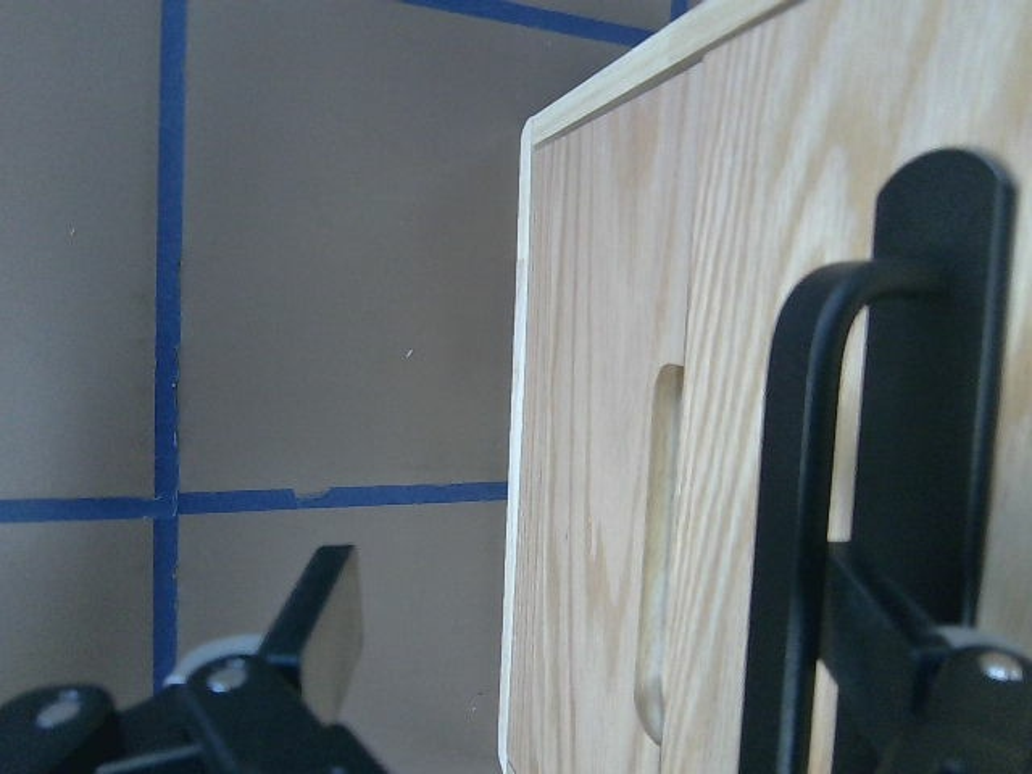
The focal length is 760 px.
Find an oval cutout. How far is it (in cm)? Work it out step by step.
Location: (657, 547)
Endpoints: (647, 732), (668, 365)
Apparent size = √((668 - 647)² + (732 - 365)²) = 368 px
Actual size ≈ 12.1 cm
Depth = focal length × actual size / apparent size = 760 × 12.1 / 368 = 25.0 cm
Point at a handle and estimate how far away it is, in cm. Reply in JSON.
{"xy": [798, 534], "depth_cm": 13.2}
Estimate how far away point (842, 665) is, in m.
0.129
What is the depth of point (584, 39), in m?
0.376
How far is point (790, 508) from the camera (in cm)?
13.4
